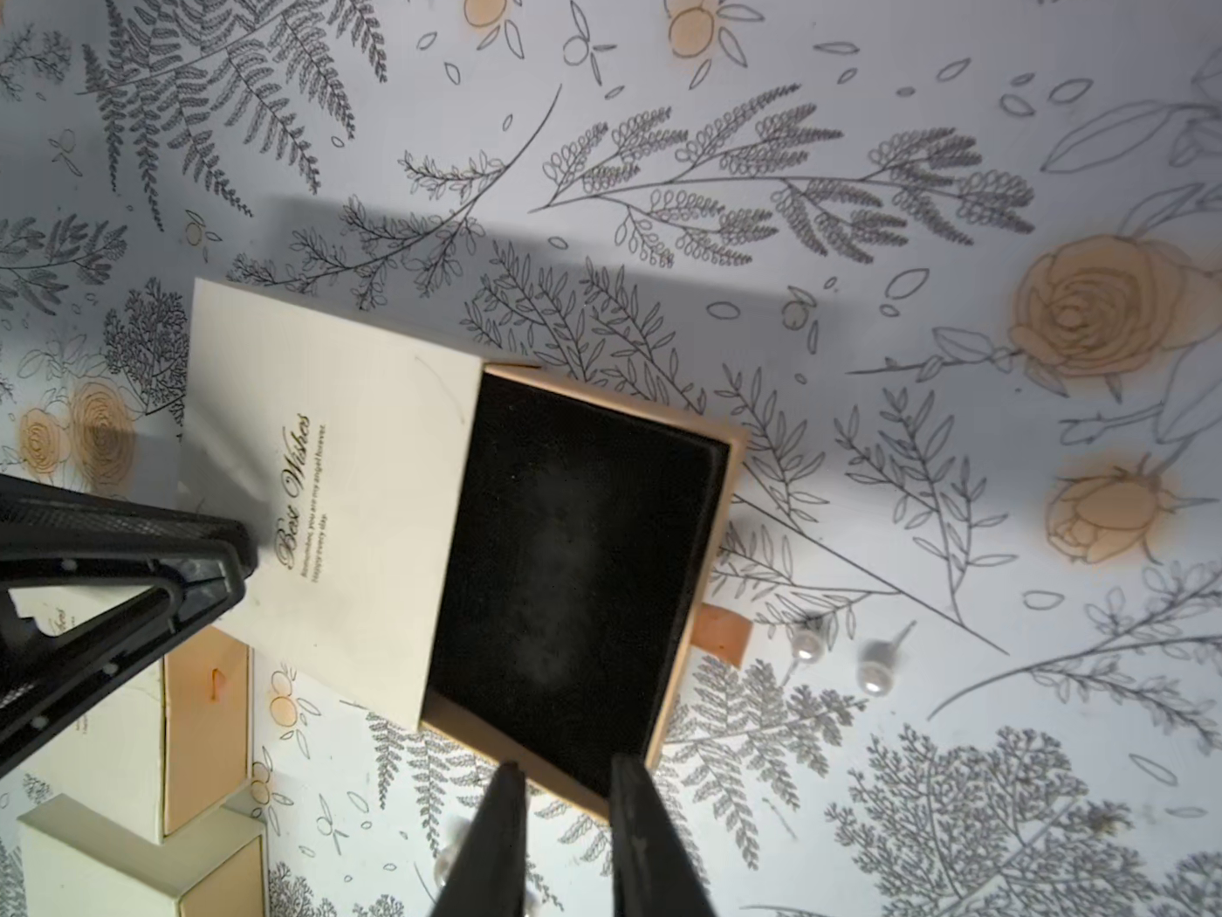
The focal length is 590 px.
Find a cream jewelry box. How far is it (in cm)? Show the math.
Position in the image: (481, 511)
Edges: (367, 706), (482, 346)
Size in the image = √((482 - 367)² + (706 - 346)²) = 378 px
Real size ≈ 9.2 cm
Depth = focal length · real size / size in the image = 590 · 9.2 / 378 = 14.4 cm
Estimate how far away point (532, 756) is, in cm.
14.9
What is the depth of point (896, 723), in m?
0.14
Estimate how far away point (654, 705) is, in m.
0.14
